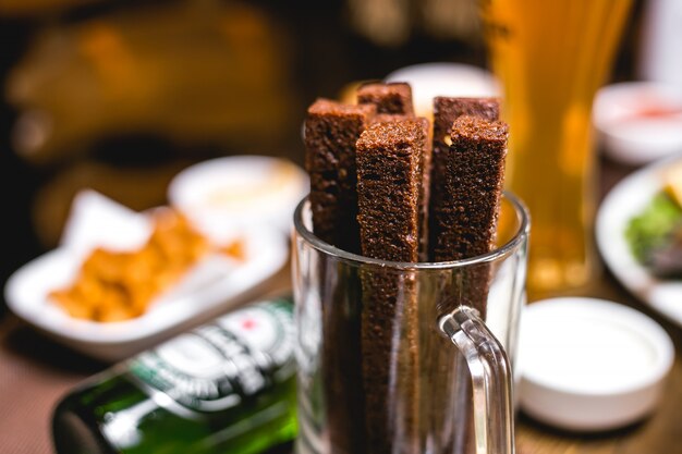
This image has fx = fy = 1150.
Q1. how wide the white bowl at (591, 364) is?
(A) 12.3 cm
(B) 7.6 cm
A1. (B) 7.6 cm

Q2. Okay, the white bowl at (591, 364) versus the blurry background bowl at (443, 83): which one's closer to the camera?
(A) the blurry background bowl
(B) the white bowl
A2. (B) the white bowl

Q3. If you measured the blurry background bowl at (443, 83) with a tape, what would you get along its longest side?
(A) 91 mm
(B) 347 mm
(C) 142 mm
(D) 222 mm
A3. (A) 91 mm

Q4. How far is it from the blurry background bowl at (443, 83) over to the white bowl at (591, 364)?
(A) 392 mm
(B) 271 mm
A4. (A) 392 mm

